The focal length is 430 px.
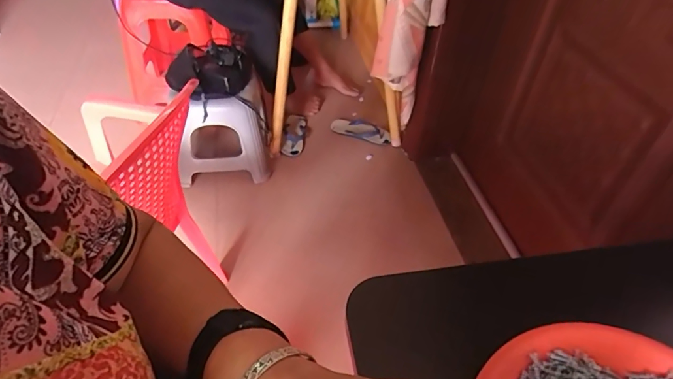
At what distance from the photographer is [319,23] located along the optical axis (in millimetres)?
2309

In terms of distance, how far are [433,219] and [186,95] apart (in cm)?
100.5

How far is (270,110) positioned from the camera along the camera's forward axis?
1.561 meters

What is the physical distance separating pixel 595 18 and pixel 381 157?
0.837 meters

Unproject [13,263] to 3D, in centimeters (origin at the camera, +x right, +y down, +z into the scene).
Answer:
(-14.2, 3.2, 19.2)

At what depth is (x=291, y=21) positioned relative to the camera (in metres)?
1.322

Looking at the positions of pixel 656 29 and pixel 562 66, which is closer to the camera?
pixel 656 29

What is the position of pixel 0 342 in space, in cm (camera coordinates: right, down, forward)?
(-13.1, 5.9, 17.1)

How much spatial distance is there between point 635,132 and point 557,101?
299 mm

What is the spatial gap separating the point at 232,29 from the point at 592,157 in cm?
116.4

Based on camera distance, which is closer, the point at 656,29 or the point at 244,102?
the point at 656,29

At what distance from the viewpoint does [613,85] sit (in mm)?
936

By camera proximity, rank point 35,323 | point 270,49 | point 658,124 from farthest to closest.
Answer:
point 270,49 > point 658,124 > point 35,323

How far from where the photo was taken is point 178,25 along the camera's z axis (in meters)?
1.771

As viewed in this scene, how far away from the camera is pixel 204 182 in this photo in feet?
5.050

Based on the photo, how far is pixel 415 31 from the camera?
46.73 inches

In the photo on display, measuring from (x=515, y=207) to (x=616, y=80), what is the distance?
57.3 centimetres

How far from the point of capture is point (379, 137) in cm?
166.3

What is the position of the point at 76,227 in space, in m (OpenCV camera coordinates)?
(-0.147, 0.021, 0.245)

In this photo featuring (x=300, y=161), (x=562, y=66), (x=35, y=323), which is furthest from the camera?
(x=300, y=161)

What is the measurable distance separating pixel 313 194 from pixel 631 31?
103.9cm

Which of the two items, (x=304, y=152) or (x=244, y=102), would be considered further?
(x=304, y=152)

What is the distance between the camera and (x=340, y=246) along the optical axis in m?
1.499
